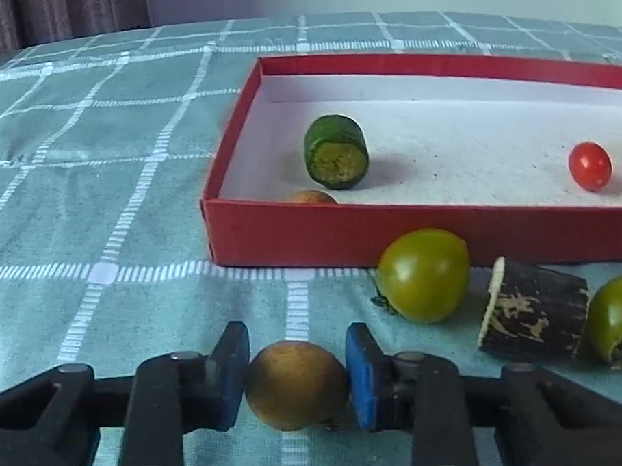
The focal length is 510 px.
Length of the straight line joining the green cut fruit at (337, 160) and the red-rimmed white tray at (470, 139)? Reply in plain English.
Around 103 mm, point to point.
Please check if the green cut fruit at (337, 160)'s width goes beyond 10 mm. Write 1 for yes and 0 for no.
1
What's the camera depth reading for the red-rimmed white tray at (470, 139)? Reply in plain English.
305 mm, roughly.
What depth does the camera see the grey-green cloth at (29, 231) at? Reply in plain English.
Maybe 248 mm.
